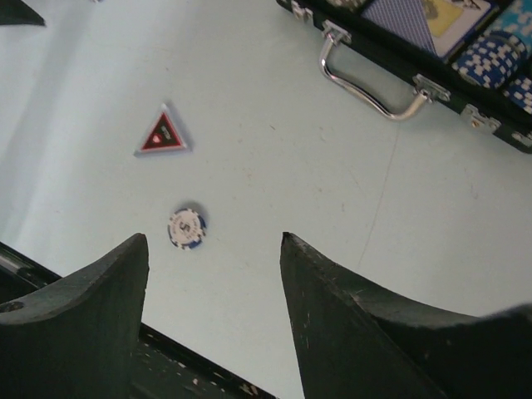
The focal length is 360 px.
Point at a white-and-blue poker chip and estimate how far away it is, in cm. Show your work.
Pixel: (186, 224)
Edge pixels: (187, 208), (187, 249)
Size in pixels = 249 - 208 = 41 px
True size ≈ 4.4 cm
Depth = focal length * true size / size in pixels = 360 * 4.4 / 41 = 38.6 cm
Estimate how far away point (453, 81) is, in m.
0.293
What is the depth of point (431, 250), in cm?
30.3
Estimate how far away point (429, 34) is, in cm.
31.6
